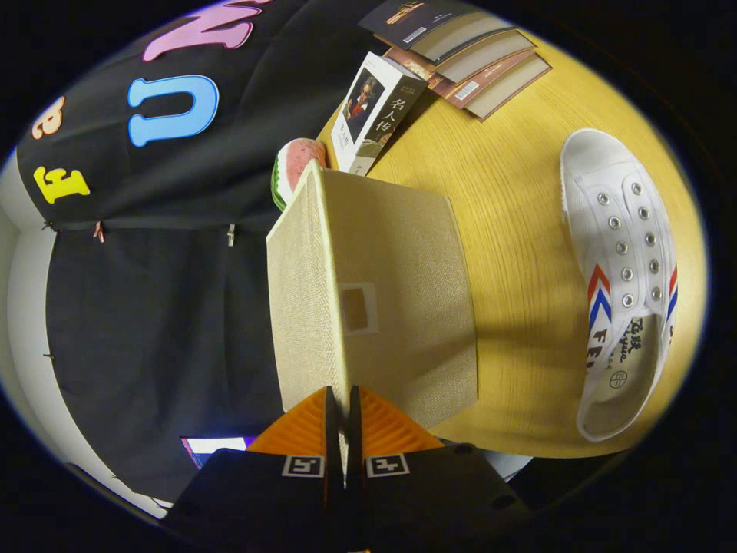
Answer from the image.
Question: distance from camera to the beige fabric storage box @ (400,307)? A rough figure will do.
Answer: 19 cm.

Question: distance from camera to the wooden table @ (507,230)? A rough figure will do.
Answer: 22 cm.

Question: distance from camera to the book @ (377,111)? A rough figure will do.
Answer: 28 cm.

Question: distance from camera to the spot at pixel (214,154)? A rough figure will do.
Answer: 65 cm.

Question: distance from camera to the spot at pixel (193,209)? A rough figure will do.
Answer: 86 cm.

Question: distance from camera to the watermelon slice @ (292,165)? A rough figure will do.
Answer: 50 cm.

